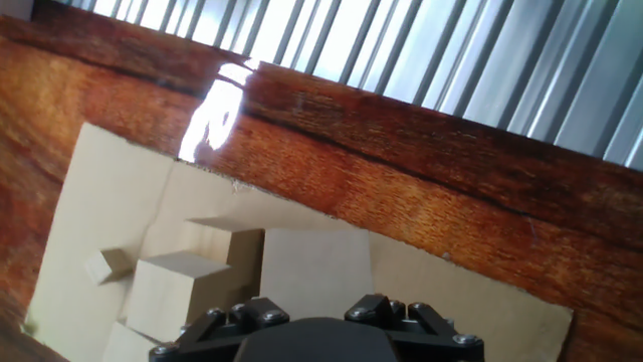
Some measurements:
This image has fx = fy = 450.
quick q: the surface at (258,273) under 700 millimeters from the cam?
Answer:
Yes
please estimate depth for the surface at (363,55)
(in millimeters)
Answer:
461 millimeters
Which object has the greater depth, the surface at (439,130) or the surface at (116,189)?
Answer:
The surface at (116,189)
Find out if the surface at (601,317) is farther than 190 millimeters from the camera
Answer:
Yes
